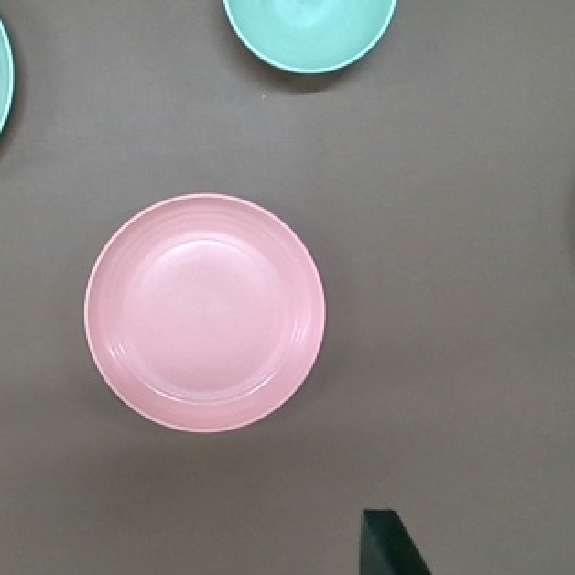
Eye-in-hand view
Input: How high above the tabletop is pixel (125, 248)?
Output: 0.6 inches
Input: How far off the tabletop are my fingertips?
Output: 17.4 inches
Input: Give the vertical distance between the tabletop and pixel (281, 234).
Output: 0.7 inches
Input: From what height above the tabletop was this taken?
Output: 23.7 inches
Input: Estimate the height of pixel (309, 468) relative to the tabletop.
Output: 0.0 inches
